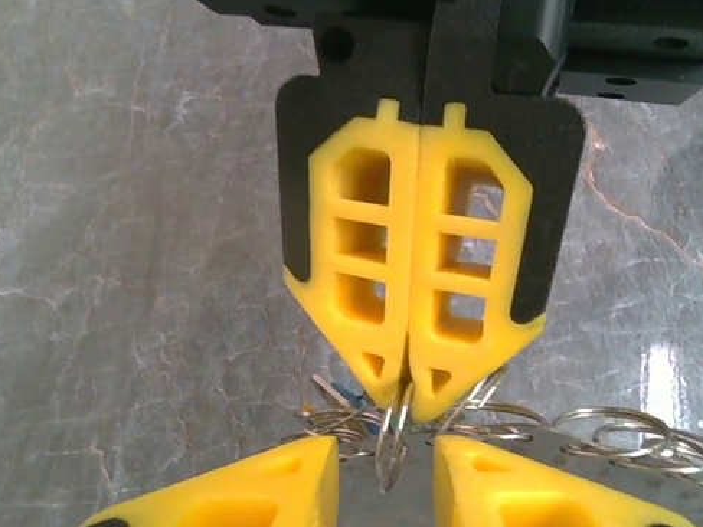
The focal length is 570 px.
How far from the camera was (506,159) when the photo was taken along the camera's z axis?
88 mm

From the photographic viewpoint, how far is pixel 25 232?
1.056 feet

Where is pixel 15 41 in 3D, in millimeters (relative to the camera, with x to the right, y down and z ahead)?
(-240, -159, 409)

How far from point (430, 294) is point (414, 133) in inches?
1.17

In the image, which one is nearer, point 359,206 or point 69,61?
point 359,206

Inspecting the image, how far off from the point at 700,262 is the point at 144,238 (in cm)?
29.4

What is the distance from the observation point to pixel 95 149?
1.149 ft

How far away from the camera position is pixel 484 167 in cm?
9.3

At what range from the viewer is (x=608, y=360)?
0.853ft

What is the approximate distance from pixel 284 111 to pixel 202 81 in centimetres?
30.3

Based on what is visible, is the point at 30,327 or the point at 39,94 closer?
the point at 30,327

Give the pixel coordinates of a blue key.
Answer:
(352, 396)

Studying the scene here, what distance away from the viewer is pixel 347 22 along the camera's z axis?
9.2 cm

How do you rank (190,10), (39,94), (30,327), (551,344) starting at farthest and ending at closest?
(190,10), (39,94), (30,327), (551,344)

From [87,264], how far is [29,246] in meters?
0.037

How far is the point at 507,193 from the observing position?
0.090m

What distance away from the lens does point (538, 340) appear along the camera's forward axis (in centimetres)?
26.7

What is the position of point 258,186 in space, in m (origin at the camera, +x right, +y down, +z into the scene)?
(-0.053, -0.044, 0.326)
